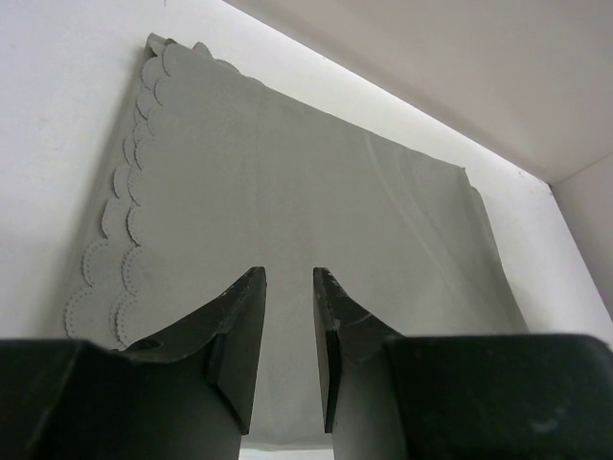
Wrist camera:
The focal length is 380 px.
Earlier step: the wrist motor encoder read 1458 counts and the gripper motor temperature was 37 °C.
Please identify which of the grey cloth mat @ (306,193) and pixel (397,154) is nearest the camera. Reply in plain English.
Comparing how far the grey cloth mat @ (306,193) and pixel (397,154) are from the camera, the nearer is the grey cloth mat @ (306,193).

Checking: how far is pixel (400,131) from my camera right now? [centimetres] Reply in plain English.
The camera sees pixel (400,131) at a depth of 56.4 cm.

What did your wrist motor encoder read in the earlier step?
The wrist motor encoder read 1458 counts.

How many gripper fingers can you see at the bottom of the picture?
There are two gripper fingers.

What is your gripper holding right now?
Nothing visible between the fingers

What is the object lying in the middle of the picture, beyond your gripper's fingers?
It is a grey piece of cloth with a scalloped edge.

